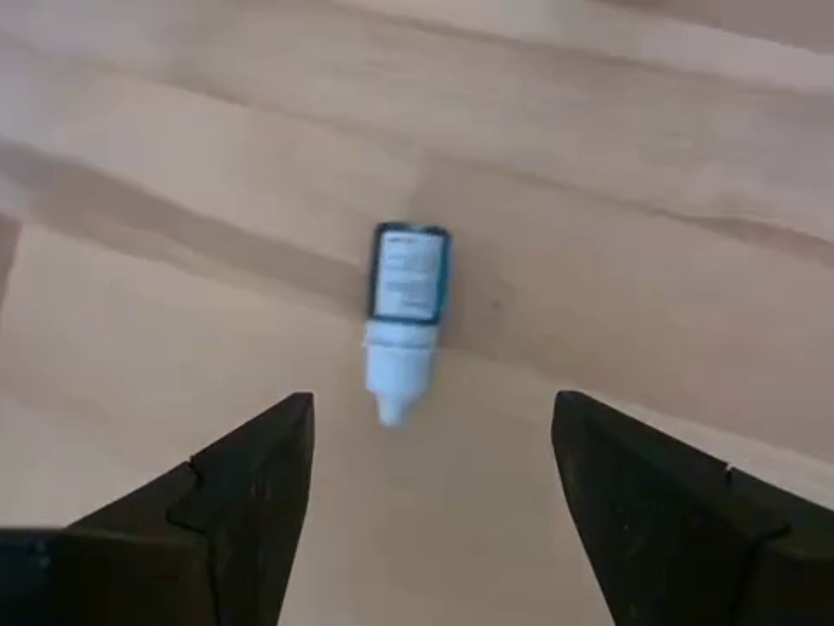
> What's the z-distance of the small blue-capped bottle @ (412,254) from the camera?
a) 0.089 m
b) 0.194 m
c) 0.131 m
c
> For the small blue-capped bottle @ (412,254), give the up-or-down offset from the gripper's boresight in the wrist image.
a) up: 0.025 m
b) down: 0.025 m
a
